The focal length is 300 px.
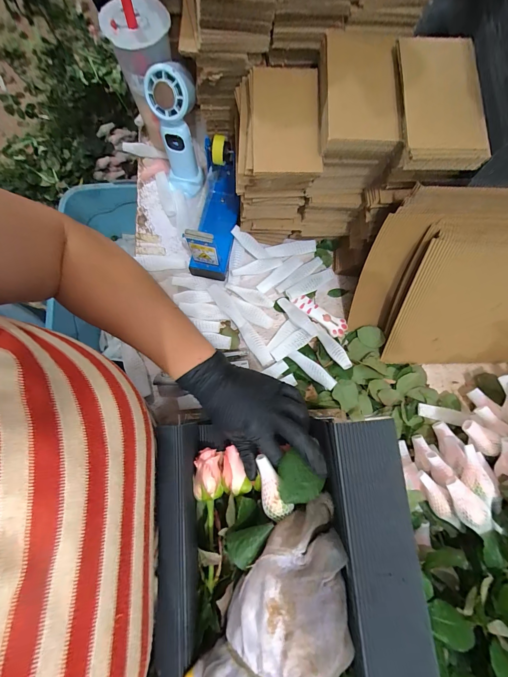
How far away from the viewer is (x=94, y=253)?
286 millimetres

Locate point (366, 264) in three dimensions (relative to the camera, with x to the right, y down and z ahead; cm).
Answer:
(16.5, -10.8, 43.5)

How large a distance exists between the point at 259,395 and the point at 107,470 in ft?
0.545

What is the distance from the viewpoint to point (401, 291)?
455 mm

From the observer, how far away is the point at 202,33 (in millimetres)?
346

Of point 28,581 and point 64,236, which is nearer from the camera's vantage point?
point 28,581

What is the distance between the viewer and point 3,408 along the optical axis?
147 millimetres

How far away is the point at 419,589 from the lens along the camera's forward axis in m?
0.254

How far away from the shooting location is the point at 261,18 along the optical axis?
32.8cm

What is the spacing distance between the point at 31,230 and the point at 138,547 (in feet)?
0.853

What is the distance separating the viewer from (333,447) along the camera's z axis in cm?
28.5

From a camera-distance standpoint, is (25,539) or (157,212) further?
(157,212)

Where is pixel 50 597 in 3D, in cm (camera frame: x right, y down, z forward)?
(-9.9, 12.6, 14.5)

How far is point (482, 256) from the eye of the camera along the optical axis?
0.376 metres

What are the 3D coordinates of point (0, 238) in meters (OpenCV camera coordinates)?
(-0.210, -0.083, 0.246)

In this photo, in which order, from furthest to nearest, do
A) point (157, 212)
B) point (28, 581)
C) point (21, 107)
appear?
point (21, 107)
point (157, 212)
point (28, 581)

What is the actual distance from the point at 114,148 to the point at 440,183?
1502mm

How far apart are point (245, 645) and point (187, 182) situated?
63.6cm

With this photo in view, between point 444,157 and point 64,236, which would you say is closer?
point 64,236

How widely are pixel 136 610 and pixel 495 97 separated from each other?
0.540 metres

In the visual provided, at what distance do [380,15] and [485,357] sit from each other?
499 mm

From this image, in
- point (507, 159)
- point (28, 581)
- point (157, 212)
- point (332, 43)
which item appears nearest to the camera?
point (28, 581)

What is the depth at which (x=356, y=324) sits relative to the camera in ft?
1.668
